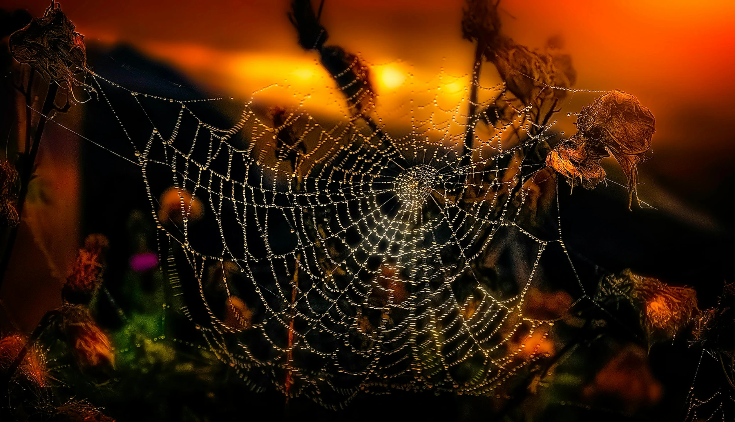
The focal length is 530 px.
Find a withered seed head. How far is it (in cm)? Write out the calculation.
Location: (605, 140)
Opposite edges: (564, 174), (649, 109)
Size in pixels = √((649 - 564)² + (174 - 109)²) = 107 px
True size ≈ 4.9 cm
Distance from the camera = focal length · true size / size in pixels = 530 · 4.9 / 107 = 24.3 cm
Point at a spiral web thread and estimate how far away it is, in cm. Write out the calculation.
Location: (358, 241)
Opposite edges: (148, 193), (586, 296)
Size in pixels = √((586 - 148)² + (296 - 193)²) = 450 px
True size ≈ 21.4 cm
Distance from the camera = focal length · true size / size in pixels = 530 · 21.4 / 450 = 25.2 cm
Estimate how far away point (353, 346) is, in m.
0.259
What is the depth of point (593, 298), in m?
0.255
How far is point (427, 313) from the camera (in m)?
0.257
